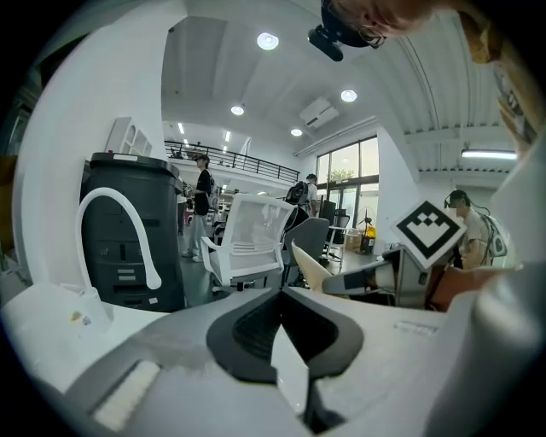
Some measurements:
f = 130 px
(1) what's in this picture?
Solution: A fisheye view of a bright, open indoor workspace with chairs, desks and several people, seen past a dark gripper at the bottom.
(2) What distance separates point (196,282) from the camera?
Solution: 1.16m
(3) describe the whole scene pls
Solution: It's a high-ceilinged white room with round ceiling lights, tall windows and a railed upper level at the back. A white curved lamp-like object and a big dark bin-like container are on the left, office chairs and a desk are in the middle, and a black-and-white patterned marker is on the right. A few people are standing or sitting around, and someone is leaning in at the top right.
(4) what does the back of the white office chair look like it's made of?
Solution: It looks like mesh fabric in a white plastic frame.
